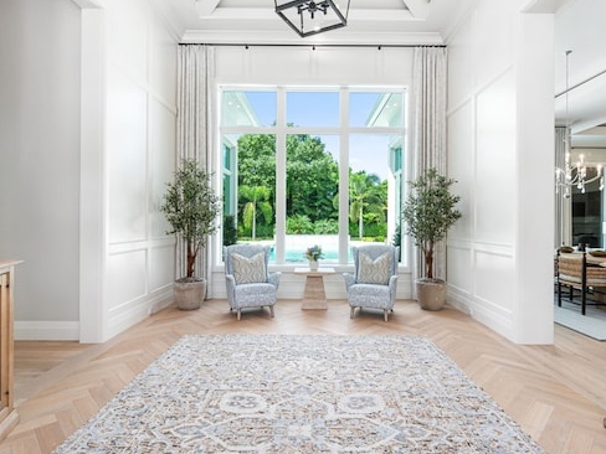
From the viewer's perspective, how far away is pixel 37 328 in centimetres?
404

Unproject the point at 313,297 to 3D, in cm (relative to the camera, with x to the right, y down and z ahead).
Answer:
(16, 100, 546)

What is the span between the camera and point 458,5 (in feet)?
16.9

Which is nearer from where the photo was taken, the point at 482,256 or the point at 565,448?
the point at 565,448

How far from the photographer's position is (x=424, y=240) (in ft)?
17.8

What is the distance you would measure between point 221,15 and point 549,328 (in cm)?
591

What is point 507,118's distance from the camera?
412 cm

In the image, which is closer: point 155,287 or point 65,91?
point 65,91

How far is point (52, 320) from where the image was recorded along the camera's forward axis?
4.04 m

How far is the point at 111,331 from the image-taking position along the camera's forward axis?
161 inches

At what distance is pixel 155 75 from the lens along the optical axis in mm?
5358

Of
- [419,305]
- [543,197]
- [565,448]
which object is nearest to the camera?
[565,448]

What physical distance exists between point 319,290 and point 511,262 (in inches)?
99.1

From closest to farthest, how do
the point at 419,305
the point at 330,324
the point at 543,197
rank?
the point at 543,197 → the point at 330,324 → the point at 419,305

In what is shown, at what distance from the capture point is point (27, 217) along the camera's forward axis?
405 centimetres

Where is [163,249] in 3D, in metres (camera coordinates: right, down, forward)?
(-2.01, 0.33, 5.62)

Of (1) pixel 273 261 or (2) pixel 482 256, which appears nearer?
(2) pixel 482 256

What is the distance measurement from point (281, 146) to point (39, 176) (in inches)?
137

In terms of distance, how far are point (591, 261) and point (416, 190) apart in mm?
2538

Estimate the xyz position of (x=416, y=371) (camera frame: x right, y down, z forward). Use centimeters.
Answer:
(93, 119, 310)

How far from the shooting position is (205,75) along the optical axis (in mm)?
6143

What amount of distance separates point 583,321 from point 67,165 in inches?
247

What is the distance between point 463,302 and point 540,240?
1690 millimetres
